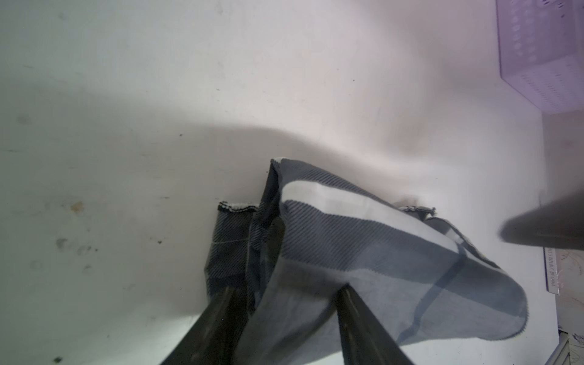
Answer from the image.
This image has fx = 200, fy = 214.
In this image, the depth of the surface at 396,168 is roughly 20 centimeters.
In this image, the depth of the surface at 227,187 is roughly 12 centimeters.
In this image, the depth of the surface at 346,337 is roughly 8 centimeters.
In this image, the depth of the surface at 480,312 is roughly 14 centimeters.
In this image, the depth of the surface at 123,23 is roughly 10 centimeters.
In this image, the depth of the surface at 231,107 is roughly 12 centimeters.
